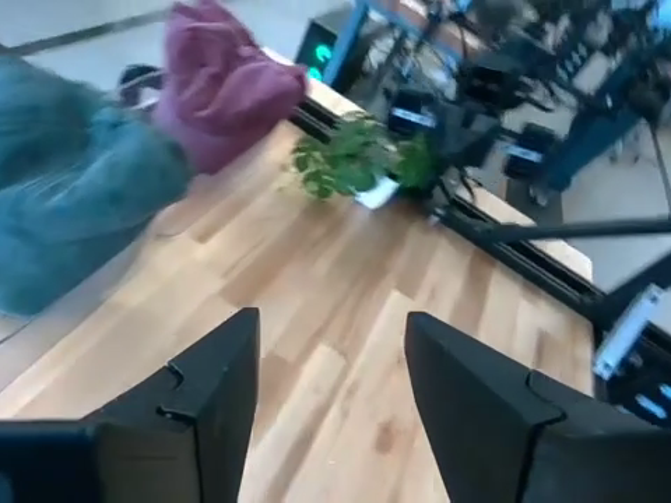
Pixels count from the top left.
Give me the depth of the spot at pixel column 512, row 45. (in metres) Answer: 0.556m
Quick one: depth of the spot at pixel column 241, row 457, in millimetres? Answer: 85mm
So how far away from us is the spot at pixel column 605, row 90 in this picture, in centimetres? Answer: 174.8cm
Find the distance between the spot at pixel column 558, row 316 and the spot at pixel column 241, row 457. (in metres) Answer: 0.776m
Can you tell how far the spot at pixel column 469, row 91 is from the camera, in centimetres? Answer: 54.5cm
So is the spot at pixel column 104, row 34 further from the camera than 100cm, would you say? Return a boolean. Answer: true
